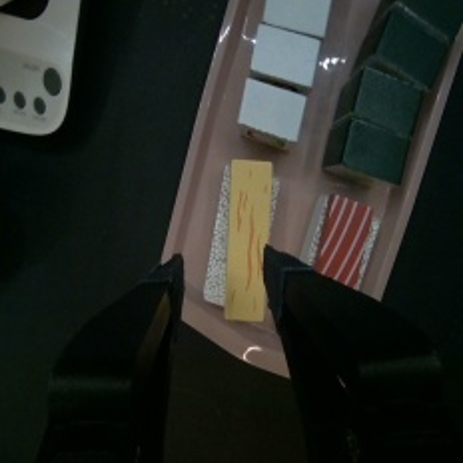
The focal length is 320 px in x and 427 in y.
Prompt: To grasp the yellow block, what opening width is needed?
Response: 24mm

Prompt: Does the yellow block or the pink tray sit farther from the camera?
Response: the pink tray

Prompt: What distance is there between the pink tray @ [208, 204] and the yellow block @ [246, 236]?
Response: 42mm

